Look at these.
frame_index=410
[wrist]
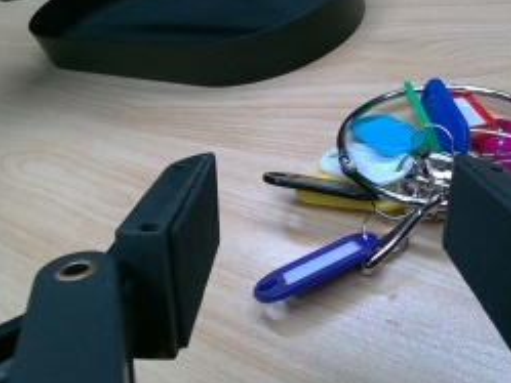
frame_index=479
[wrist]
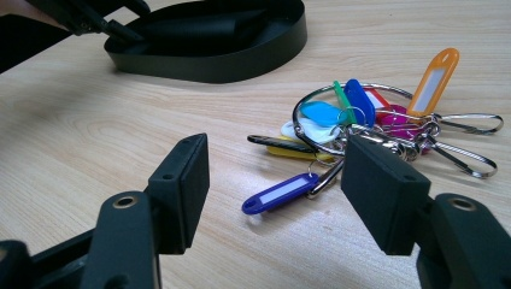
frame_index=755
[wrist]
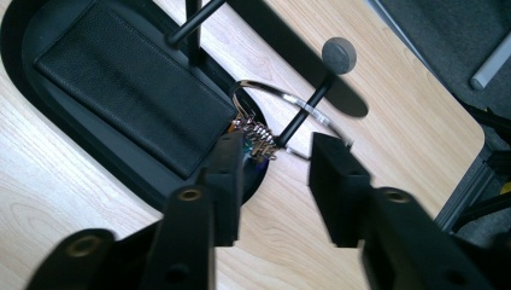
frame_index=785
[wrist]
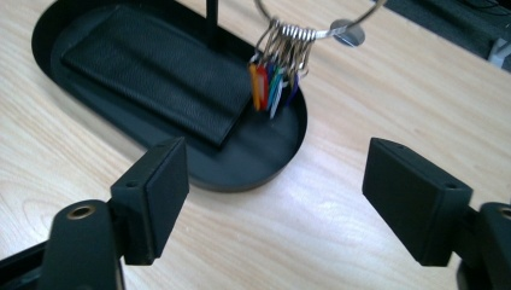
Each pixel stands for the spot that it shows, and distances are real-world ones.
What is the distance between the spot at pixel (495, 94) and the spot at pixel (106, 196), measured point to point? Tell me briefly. Approximately 48.2 cm.
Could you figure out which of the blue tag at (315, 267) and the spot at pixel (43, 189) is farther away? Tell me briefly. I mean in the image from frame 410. The farther one is the spot at pixel (43, 189).
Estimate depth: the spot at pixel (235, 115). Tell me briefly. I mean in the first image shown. Roughly 25.1 cm from the viewpoint.
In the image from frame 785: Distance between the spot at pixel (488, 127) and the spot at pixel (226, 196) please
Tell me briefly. Somewhere around 33.6 cm.
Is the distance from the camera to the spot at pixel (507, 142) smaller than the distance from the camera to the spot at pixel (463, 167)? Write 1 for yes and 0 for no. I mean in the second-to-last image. 0
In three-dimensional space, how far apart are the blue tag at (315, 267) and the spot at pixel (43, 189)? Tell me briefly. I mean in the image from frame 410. Somewhere around 17.0 cm.
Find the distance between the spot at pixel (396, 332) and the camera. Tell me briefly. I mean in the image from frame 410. 14.0 cm or so.
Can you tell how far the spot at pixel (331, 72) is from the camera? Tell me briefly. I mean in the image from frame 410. The depth is 25.4 cm.
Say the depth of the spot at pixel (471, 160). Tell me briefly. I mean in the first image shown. The depth is 9.5 cm.
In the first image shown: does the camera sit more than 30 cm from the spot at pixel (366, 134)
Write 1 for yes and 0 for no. 0
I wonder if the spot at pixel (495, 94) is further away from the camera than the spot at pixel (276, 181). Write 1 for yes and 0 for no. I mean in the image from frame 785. 1
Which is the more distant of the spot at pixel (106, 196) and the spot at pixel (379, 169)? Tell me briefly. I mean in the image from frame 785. Probably the spot at pixel (106, 196).
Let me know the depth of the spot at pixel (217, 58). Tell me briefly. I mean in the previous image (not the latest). I'd say 31.3 cm.
